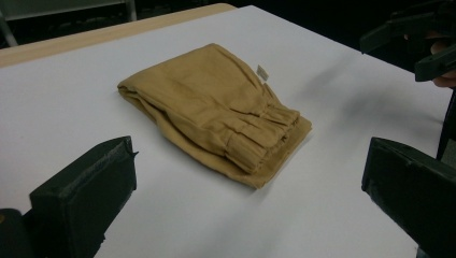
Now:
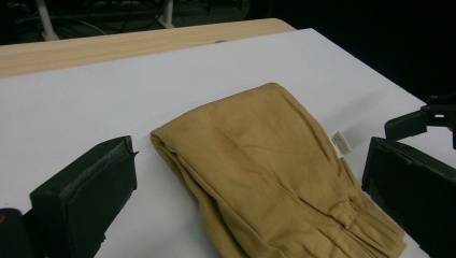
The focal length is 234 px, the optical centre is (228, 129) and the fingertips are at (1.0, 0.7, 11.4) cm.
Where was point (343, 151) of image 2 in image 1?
[264, 77]
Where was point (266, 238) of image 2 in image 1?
[199, 124]
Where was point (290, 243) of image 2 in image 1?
[215, 123]
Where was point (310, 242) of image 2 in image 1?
[228, 121]
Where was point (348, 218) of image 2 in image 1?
[262, 112]
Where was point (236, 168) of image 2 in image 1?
[182, 98]
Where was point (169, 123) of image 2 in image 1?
[130, 77]
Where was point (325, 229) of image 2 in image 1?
[243, 117]
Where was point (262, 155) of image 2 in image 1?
[202, 87]
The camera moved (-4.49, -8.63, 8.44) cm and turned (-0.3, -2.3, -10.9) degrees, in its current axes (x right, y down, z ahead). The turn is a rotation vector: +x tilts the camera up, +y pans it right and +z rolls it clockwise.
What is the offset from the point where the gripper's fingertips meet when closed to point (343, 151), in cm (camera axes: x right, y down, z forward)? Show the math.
In image 1: (264, 77)
Lens distortion: small
With the camera's turn undone = (264, 77) rotated by (0.3, 2.3, 10.9) degrees = (283, 84)
Parallax in y = 84 − 151 = -67 px
Pixels from centre = 84 − 129 = -45 px
Depth = (focal length × move down − pixels from centre × move ahead) ÷ parallax = (234 × (-8.63) − (-45) × 8.44) ÷ (-67) = (-2019.42 − (-379.8)) ÷ (-67) = -1639.62 ÷ (-67) = 24.5 cm
Right of the camera ≈ 12.2 cm
Down from the camera ≈ 2.3 cm
From the fingertips = (right, down, depth) − fingertips = (12.2, 2.3, 24.5) − (1.0, 0.7, 11.4) = (11.2, 1.6, 13.1) cm
Would closing now pinch that exact spot? no
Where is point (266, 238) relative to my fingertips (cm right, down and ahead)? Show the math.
In image 1: (199, 124)
Lens distortion: small
With the camera's turn undone = (199, 124) rotated by (0.3, 2.3, 10.9) degrees = (210, 118)
Parallax in y = 118 − 238 = -120 px
Pixels from centre = 118 − 129 = -11 px
Depth = (focal length × move down − pixels from centre × move ahead) ÷ parallax = (234 × (-8.63) − (-11) × 8.44) ÷ (-120) = (-2019.42 − (-92.84)) ÷ (-120) = -1926.58 ÷ (-120) = 16.1 cm
Right of the camera = (x − centre x) × depth ÷ focal length = (266 − 228) × 16.1 ÷ 234 = 2.6 cm
Down from the camera = (y − centre y) × depth ÷ focal length = (238 − 129) × 16.1 ÷ 234 = 7.5 cm
From the fingertips = (right, down, depth) − fingertips = (2.6, 7.5, 16.1) − (1.0, 0.7, 11.4) = (1.6, 6.8, 4.7) cm
Would closing now pinch that exact spot? no
